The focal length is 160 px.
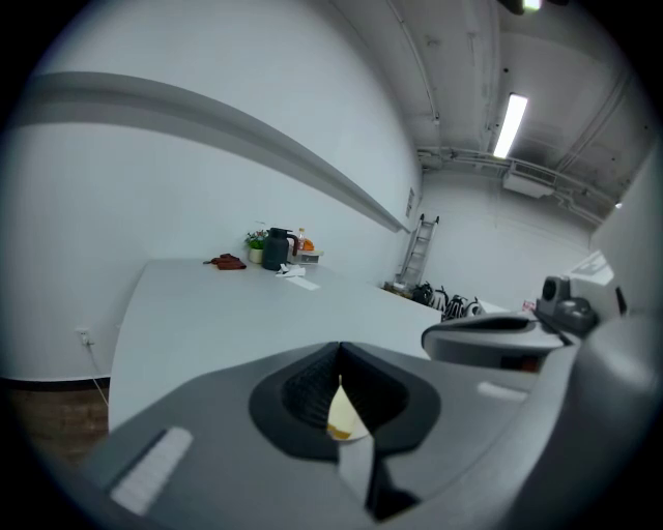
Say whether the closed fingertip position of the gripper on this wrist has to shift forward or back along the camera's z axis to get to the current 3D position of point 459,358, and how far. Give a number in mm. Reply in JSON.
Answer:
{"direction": "back", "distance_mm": 27}

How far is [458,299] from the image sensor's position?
2.315m

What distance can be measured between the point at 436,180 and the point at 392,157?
208.6cm

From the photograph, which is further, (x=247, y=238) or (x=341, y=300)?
(x=247, y=238)

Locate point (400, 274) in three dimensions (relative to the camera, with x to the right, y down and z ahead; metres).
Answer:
(1.497, 0.222, 3.330)

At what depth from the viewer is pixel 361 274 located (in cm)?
210.6

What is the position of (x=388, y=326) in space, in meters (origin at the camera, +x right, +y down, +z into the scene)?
(0.173, 0.193, 0.453)

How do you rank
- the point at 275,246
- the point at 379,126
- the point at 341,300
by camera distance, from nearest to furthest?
the point at 341,300 < the point at 275,246 < the point at 379,126

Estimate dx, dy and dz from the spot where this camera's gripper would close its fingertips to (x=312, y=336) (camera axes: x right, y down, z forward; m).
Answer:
(-0.056, 0.113, 0.229)

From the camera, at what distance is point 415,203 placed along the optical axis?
2.950 metres

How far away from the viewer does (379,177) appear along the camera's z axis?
1537mm

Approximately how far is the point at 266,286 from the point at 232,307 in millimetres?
199

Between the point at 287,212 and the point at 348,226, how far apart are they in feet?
2.473

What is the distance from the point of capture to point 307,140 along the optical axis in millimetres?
768

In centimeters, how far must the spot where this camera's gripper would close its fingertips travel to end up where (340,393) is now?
17.3

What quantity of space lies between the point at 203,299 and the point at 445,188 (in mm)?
4118

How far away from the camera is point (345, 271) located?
5.797 ft

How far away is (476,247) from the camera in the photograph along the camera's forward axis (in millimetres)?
2511

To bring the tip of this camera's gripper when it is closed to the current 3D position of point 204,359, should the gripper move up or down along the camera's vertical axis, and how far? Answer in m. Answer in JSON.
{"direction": "down", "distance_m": 0.107}

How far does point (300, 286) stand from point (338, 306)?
0.201m

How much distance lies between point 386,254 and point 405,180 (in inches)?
50.28

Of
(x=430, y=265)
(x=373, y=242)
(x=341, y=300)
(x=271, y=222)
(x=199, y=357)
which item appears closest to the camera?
(x=199, y=357)

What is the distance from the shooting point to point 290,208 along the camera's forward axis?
1006mm

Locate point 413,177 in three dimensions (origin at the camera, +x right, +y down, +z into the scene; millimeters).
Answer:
(1496, -1631, 2501)

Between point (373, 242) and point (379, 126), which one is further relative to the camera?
point (373, 242)

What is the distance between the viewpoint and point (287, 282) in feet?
2.153

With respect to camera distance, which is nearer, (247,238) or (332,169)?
(247,238)
